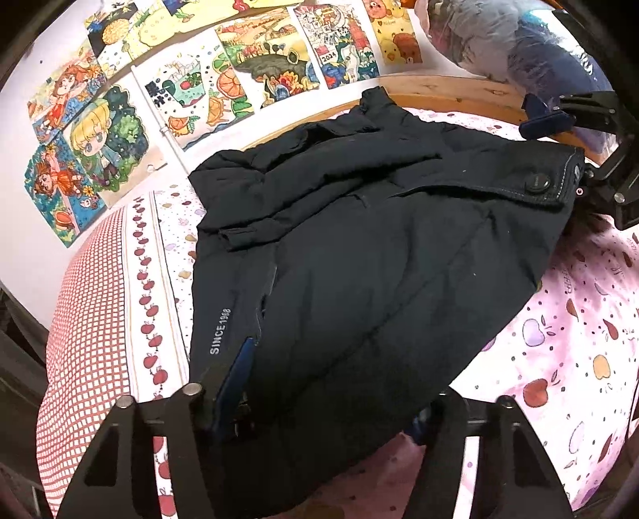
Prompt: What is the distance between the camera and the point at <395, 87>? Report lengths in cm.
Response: 64.1 centimetres

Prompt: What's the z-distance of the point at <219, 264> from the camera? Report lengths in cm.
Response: 26.7 centimetres

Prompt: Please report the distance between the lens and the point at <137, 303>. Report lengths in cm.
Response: 25.8 centimetres

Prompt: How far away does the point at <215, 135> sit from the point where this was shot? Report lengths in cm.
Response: 62.8 centimetres

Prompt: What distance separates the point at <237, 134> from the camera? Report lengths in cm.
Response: 66.1 centimetres

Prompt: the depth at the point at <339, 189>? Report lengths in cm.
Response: 29.9 centimetres

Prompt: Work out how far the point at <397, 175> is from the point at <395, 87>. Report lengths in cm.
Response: 65.1 centimetres

